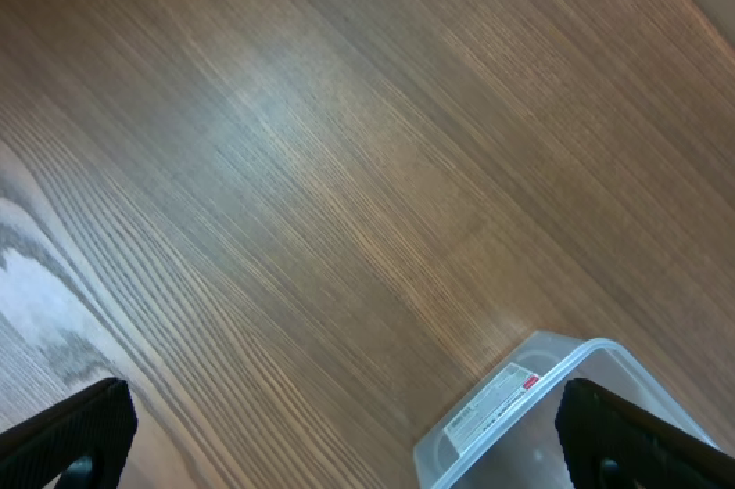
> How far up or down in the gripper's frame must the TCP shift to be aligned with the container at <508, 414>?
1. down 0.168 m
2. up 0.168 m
1.
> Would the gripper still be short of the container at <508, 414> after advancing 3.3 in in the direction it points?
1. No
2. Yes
2.
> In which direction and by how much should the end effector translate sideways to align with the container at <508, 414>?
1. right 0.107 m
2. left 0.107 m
1.
